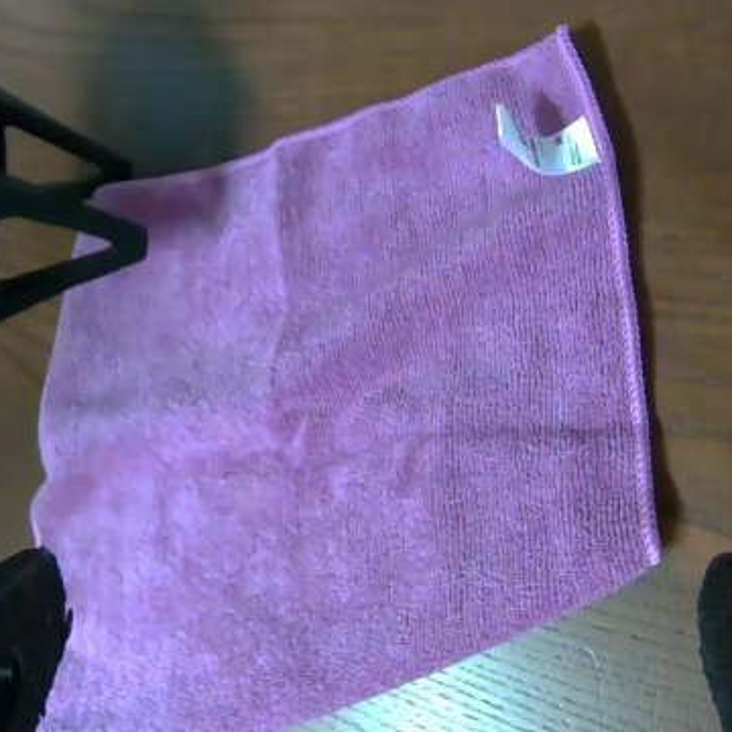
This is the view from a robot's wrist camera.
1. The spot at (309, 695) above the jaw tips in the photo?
no
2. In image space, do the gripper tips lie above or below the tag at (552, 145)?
below
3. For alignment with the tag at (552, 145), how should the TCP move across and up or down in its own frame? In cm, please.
6.0 cm to the right / 4.5 cm up
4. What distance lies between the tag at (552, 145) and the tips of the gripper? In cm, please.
about 18.0 cm
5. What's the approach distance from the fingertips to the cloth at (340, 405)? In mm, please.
about 154 mm
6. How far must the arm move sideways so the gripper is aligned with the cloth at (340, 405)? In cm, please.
1.4 cm to the left
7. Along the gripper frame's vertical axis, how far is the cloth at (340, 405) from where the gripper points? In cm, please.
5.0 cm down
